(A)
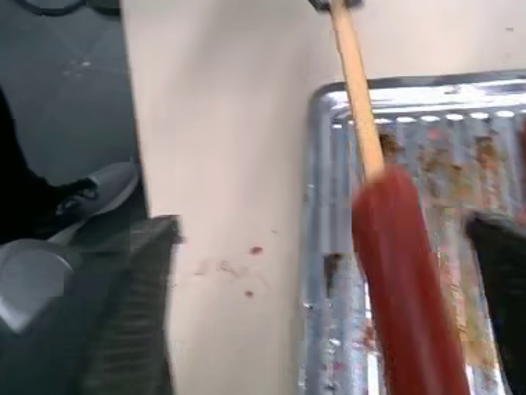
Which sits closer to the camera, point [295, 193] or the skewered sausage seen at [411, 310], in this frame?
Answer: the skewered sausage seen at [411, 310]
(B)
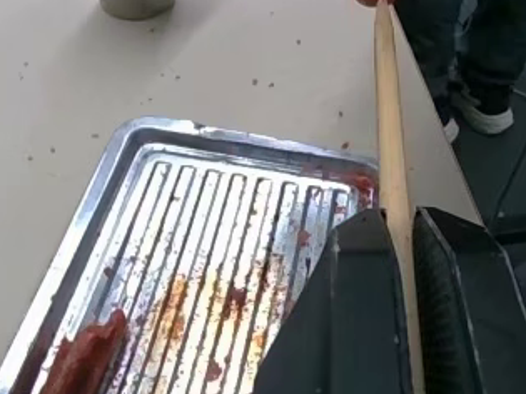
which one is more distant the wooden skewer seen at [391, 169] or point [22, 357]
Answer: point [22, 357]
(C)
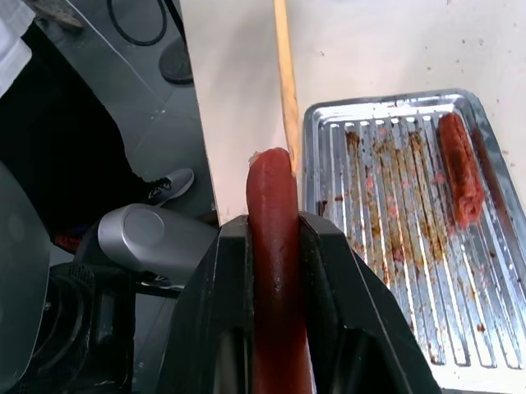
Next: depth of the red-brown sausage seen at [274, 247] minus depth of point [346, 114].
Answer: roughly -19.3 centimeters
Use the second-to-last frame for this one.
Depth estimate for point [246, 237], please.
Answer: roughly 30.0 centimeters
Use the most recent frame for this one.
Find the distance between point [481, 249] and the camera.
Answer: roughly 20.7 centimeters
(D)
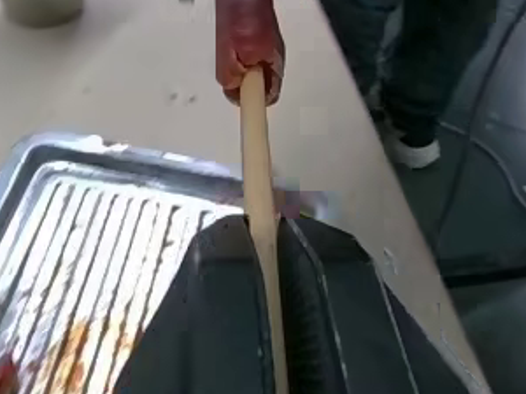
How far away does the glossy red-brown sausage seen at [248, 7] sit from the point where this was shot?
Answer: roughly 13.3 centimeters
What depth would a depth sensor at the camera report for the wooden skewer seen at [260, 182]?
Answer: roughly 10.6 centimeters
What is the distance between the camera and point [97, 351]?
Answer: roughly 23.8 centimeters
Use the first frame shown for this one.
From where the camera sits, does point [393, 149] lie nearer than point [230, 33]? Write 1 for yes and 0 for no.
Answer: 1
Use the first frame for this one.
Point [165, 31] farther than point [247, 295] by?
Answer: roughly 9.4 centimeters
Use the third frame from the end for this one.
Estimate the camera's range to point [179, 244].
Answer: roughly 29.8 centimeters
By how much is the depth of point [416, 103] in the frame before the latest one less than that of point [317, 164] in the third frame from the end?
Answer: 6.2 centimeters
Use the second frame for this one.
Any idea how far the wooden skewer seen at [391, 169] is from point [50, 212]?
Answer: roughly 23.6 centimeters
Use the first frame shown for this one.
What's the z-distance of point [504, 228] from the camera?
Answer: roughly 8.8 centimeters
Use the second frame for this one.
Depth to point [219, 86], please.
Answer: roughly 37.9 centimeters
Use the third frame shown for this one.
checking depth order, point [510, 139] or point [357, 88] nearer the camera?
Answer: point [510, 139]
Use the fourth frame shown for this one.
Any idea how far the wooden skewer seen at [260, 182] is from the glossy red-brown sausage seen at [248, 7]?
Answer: roughly 4.4 centimeters
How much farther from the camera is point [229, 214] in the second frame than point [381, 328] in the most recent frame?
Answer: 23.8 centimeters
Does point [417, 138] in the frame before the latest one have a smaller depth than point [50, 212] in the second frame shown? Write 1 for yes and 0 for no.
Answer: 1
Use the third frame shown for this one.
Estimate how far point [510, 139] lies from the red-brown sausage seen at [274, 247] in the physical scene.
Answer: roughly 24.8 centimeters
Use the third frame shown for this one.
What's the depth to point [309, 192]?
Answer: roughly 24.2 centimeters
